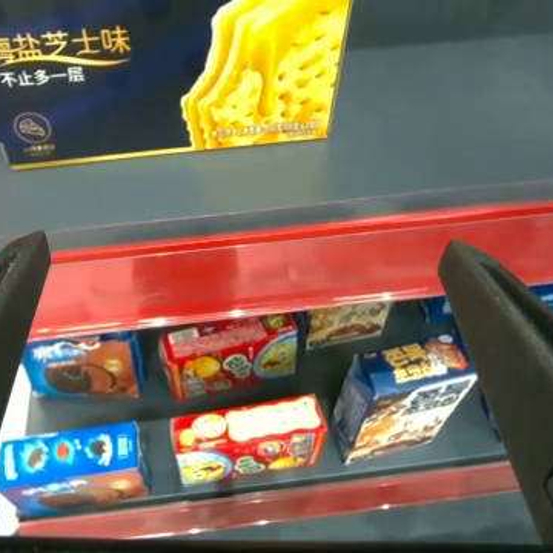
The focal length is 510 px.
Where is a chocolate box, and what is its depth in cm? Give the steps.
Location: (246, 440)
Opposite edges: (176, 453), (324, 427)
Size in pixels = √((324 - 176)² + (453 - 427)²) = 150 px
Real size ≈ 13.9 cm
Depth = focal length · real size / size in pixels = 510 · 13.9 / 150 = 47.3 cm
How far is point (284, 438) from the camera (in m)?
0.468
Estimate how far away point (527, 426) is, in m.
0.090
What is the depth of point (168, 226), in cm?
21.0
